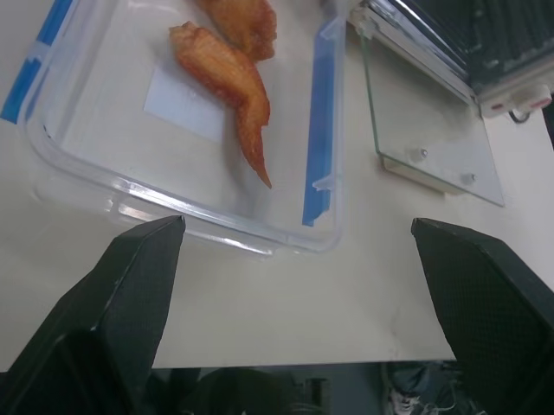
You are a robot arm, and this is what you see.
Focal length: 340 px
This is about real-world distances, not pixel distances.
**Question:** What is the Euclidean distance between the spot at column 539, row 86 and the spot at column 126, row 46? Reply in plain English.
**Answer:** The spot at column 126, row 46 lies at a distance from the spot at column 539, row 86 of about 16.9 inches.

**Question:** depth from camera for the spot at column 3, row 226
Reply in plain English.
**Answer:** The range from the camera to the spot at column 3, row 226 is 5.2 inches.

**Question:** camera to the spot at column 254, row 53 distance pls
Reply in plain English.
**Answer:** Seen from the camera, the spot at column 254, row 53 lies at a depth of 9.4 inches.

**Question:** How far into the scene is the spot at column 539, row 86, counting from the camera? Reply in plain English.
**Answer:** Seen from the camera, the spot at column 539, row 86 lies at a depth of 15.0 inches.

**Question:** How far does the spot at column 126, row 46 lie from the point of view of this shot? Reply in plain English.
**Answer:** The spot at column 126, row 46 is at a depth of 7.3 inches.

